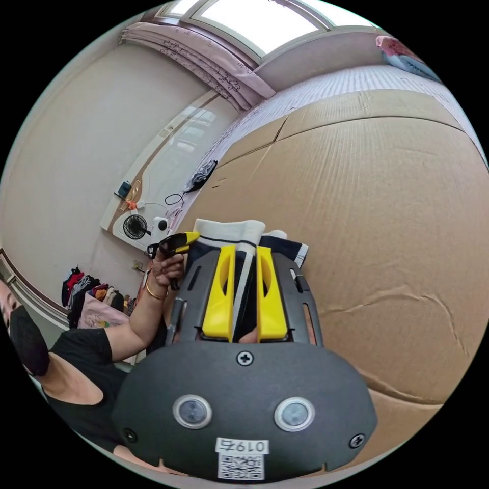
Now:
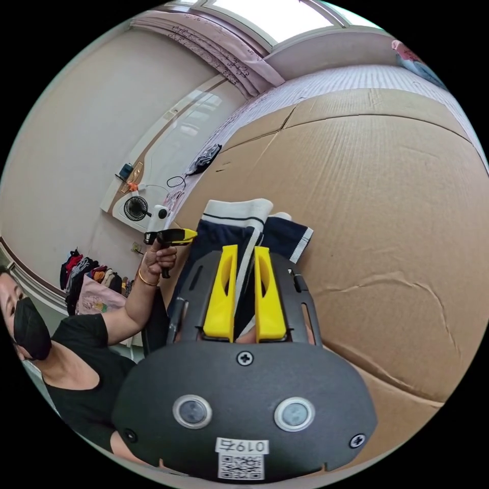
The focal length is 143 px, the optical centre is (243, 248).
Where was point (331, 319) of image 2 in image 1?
[335, 341]
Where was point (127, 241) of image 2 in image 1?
[127, 259]
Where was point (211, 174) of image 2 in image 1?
[207, 191]
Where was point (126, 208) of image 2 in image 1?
[125, 226]
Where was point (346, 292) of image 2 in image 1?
[350, 312]
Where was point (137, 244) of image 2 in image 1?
[138, 262]
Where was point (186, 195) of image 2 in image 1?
[184, 213]
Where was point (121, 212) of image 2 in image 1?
[121, 231]
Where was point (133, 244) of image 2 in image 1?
[134, 262]
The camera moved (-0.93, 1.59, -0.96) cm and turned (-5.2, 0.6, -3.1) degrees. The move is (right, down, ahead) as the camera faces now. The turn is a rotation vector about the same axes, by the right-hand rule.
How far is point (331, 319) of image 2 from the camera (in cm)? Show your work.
Same point in image 1: (335, 341)
Lens distortion: too large to triangulate
Depth by eye ≈ 16.2 cm
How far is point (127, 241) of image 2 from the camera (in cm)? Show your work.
Same point in image 1: (127, 259)
Lens distortion: too large to triangulate
Depth by eye ≈ 164.5 cm
